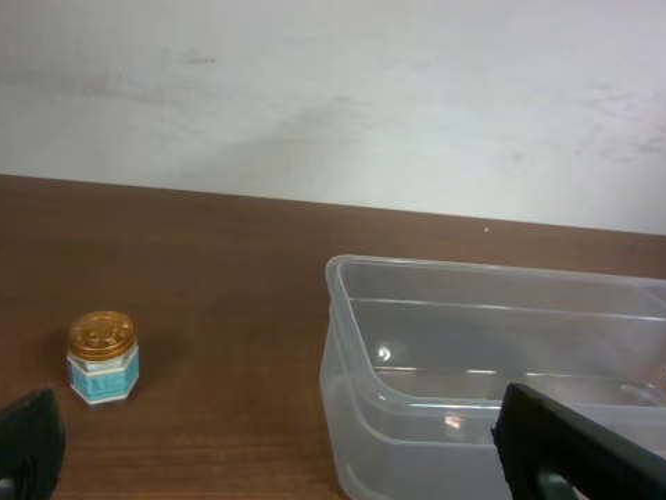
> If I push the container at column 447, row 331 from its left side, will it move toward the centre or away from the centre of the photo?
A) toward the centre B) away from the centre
B
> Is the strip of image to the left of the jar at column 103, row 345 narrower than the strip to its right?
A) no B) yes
B
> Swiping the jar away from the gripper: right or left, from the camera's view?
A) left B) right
A
